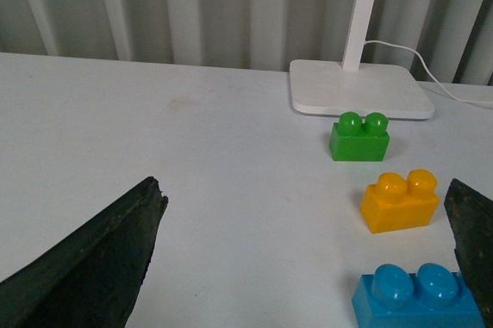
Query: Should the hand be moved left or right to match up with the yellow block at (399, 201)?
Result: The yellow block at (399, 201) lies to the gripper's right.
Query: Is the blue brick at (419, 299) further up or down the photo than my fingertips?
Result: The blue brick at (419, 299) is further down in the photo.
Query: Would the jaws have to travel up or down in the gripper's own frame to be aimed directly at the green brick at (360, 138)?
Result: For pointing at the green brick at (360, 138), the required vertical shift in the tool frame is down.
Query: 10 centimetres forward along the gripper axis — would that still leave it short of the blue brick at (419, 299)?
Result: no
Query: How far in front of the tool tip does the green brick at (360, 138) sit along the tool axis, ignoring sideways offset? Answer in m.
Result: The green brick at (360, 138) lies ahead of the gripper tips, along the gripper axis, by 0.264 metres.
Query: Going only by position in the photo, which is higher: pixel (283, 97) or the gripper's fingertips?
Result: Pixel (283, 97) is higher in the photo.
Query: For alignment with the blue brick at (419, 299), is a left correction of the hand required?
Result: no
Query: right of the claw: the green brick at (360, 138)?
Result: yes
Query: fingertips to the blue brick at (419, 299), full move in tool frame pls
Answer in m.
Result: The TCP reaches the blue brick at (419, 299) after a tool-frame translation of 0.093 metres to the right, 0.152 metres down and 0.064 metres forward.
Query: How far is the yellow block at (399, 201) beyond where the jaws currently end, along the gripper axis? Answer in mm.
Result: In the pointing direction, the distance still to close between the jaws and the yellow block at (399, 201) is 162 millimetres.
